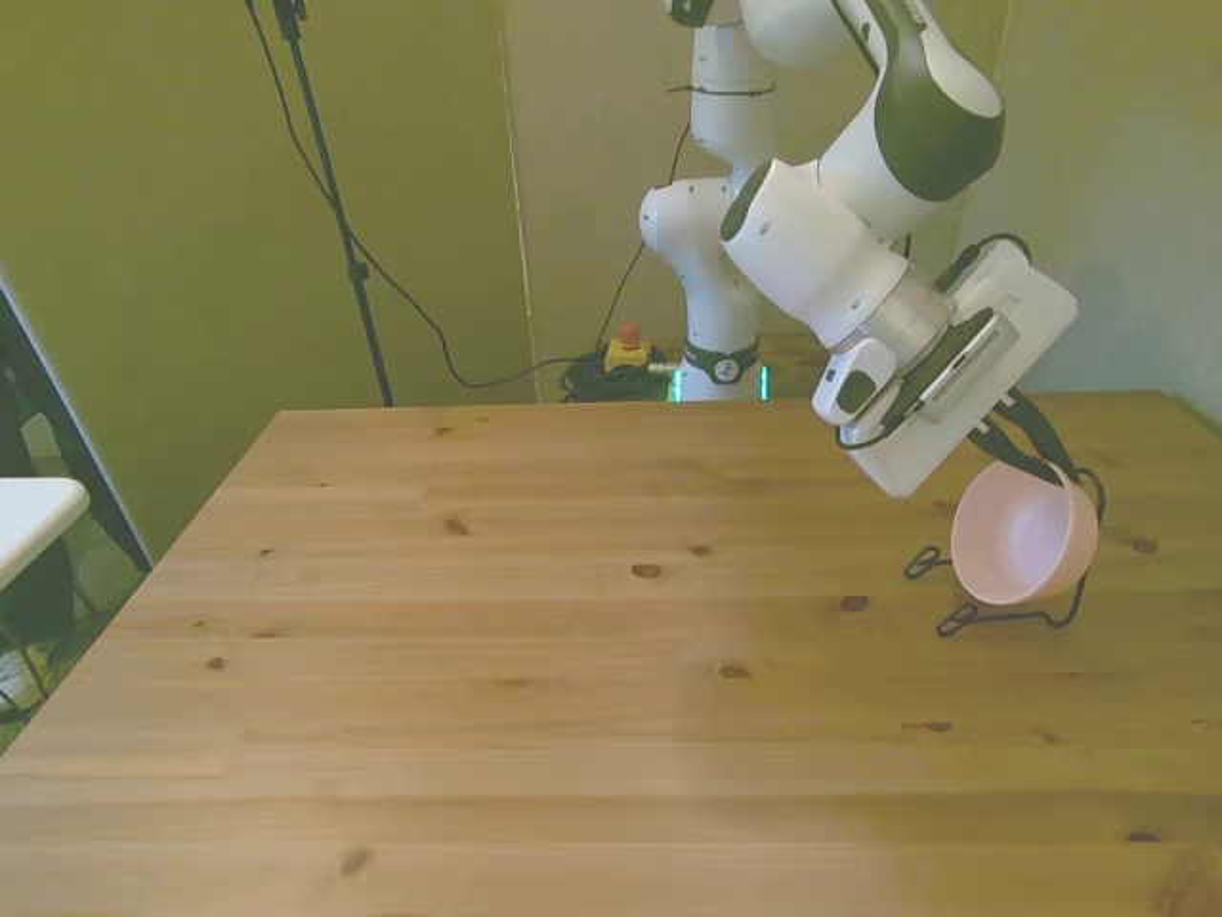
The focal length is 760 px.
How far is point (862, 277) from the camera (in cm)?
54.4
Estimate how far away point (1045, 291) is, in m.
0.557
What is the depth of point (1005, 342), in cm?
56.5
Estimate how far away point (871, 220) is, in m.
0.578
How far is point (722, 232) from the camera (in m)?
0.575
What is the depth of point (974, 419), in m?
0.577
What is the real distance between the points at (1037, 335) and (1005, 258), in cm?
6.2
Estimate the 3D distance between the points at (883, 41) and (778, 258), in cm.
18.2
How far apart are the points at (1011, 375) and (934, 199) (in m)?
0.143
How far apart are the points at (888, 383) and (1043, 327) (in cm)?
11.9
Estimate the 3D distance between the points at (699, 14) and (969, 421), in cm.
54.7
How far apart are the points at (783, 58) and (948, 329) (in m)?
0.321
